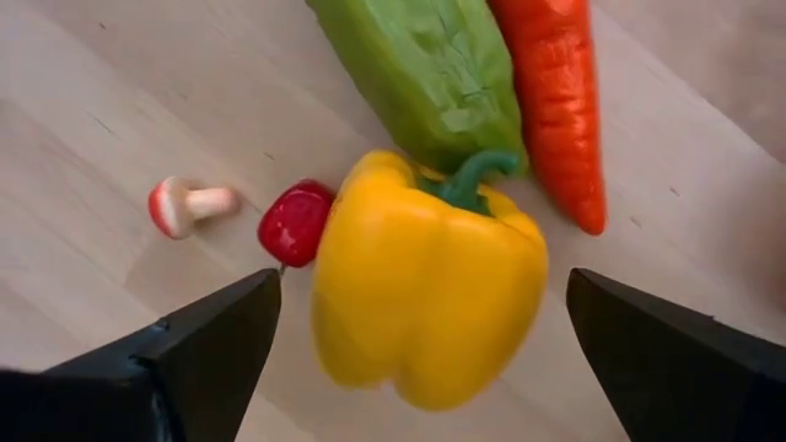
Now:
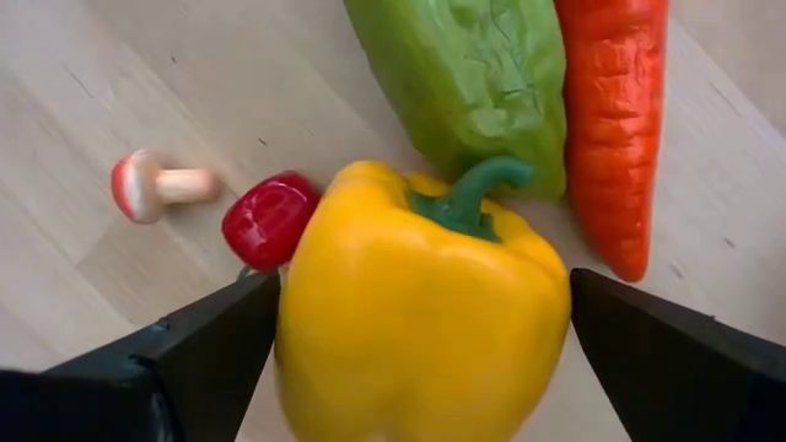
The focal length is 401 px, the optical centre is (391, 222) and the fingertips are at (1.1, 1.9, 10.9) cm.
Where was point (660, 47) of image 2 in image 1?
[587, 41]
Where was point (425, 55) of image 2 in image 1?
[398, 74]
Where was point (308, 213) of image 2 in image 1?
[326, 210]
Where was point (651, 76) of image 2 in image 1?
[582, 65]
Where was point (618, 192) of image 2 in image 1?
[571, 161]
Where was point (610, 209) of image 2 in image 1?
[567, 176]
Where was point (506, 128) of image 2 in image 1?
[470, 123]
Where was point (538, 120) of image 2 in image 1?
[495, 115]
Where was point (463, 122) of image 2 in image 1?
[435, 122]
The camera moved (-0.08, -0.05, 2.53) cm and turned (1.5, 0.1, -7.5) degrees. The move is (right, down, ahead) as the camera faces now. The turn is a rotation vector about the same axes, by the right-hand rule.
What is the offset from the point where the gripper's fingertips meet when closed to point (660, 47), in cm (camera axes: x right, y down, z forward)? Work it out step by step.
Match in image 1: (587, 41)
Lens distortion: small
Corrected for the turn = (587, 41) rotated by (-1.5, -0.1, 7.5) degrees = (605, 80)
Parallax in x = 605 - 660 = -55 px
Pixels from centre = 605 - 391 = 214 px
Depth = (focal length × move right - pixels from centre × move ahead) / parallax = (401 × (-0.08) - 214 × 2.53) / (-55) = (-32.08 - 541.42) / (-55) = -573.5 / (-55) = 10.4 cm
Right of the camera = (x - centre x) × depth / focal length = (660 - 391) × 10.4 / 401 = 7.0 cm
Down from the camera = (y - centre y) × depth / focal length = (47 - 222) × 10.4 / 401 = -4.5 cm
Offset = (right, down, depth) - fingertips = (7.0, -4.5, 10.4) - (1.1, 1.9, 10.9) = (5.9, -6.4, -0.5) cm
Would the fingertips close on that exact spot? no
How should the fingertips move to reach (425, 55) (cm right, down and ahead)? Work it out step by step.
Match in image 1: (398, 74)
Lens distortion: small
Corrected for the turn = (398, 74) rotated by (-1.5, -0.1, 7.5) degrees = (416, 88)
Parallax in y = 88 - 55 = 33 px
Pixels from centre = 88 - 222 = -134 px
Depth = (focal length × move down - pixels from centre × move ahead) / parallax = (401 × (-0.05) - (-134) × 2.53) / 33 = (-20.05 - (-339.02)) / 33 = 318.97 / 33 = 9.7 cm
Right of the camera = (x - centre x) × depth / focal length = (425 - 391) × 9.7 / 401 = 0.8 cm
Down from the camera = (y - centre y) × depth / focal length = (55 - 222) × 9.7 / 401 = -4.0 cm
Offset = (right, down, depth) - fingertips = (0.8, -4.0, 9.7) - (1.1, 1.9, 10.9) = (-0.3, -5.9, -1.2) cm
Would the fingertips close on that exact spot? no
